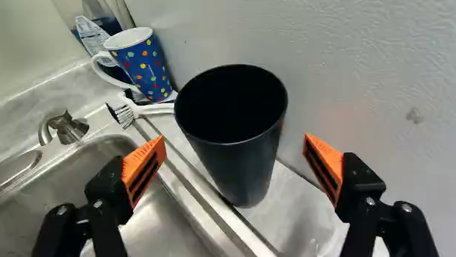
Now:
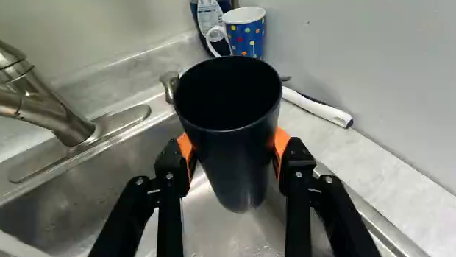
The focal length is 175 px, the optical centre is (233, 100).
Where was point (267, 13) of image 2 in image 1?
[156, 33]
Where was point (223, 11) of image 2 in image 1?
[110, 34]
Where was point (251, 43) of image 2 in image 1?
[142, 66]
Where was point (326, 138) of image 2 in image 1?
hidden
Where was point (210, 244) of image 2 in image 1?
out of view
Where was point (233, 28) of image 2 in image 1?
[114, 54]
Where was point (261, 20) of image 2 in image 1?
[145, 42]
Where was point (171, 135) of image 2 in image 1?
[70, 179]
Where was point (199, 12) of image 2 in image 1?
[82, 38]
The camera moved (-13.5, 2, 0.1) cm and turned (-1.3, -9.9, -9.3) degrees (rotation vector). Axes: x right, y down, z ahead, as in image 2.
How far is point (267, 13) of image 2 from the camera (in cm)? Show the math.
Same point in image 1: (156, 33)
Lens distortion: small
With the camera's turn undone = (156, 33) rotated by (1.3, 9.9, 9.3) degrees = (201, 23)
Disparity in x = 201 − 267 = -66 px
Pixels from centre = 201 − 233 = -32 px
Depth = (focal length × move right − pixels from centre × move ahead) ÷ disparity = (175 × (-13.5) − (-32) × 0.1) ÷ (-66) = (-2362.5 − (-3.2)) ÷ (-66) = -2359.3 ÷ (-66) = 35.7 cm
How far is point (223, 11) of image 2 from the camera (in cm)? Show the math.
Same point in image 1: (110, 34)
Lens distortion: small
With the camera's turn undone = (110, 34) rotated by (1.3, 9.9, 9.3) degrees = (161, 21)
Disparity in x = 161 − 223 = -62 px
Pixels from centre = 161 − 233 = -72 px
Depth = (focal length × move right − pixels from centre × move ahead) ÷ disparity = (175 × (-13.5) − (-72) × 0.1) ÷ (-62) = (-2362.5 − (-7.2)) ÷ (-62) = -2355.3 ÷ (-62) = 38.0 cm
